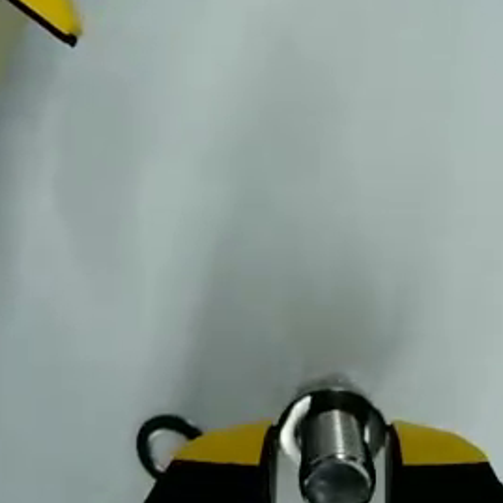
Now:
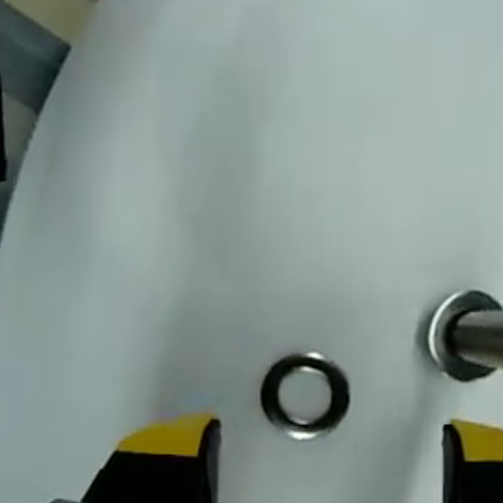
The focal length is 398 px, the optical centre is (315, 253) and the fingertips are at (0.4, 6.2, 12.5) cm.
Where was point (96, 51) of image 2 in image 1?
[14, 95]
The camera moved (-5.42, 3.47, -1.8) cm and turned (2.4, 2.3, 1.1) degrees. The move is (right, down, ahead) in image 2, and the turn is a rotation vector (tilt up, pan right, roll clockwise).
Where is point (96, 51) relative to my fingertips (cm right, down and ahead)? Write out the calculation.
Same point in image 1: (14, 95)
Lens distortion: too large to triangulate
Depth ~ 18.1 cm
Right of the camera ~ -12.5 cm
Down from the camera ~ -11.6 cm
From the fingertips = (right, down, depth) - fingertips = (-12.5, -11.6, 18.1) - (0.4, 6.2, 12.5) = (-12.9, -17.8, 5.6) cm
Between the fingers? no
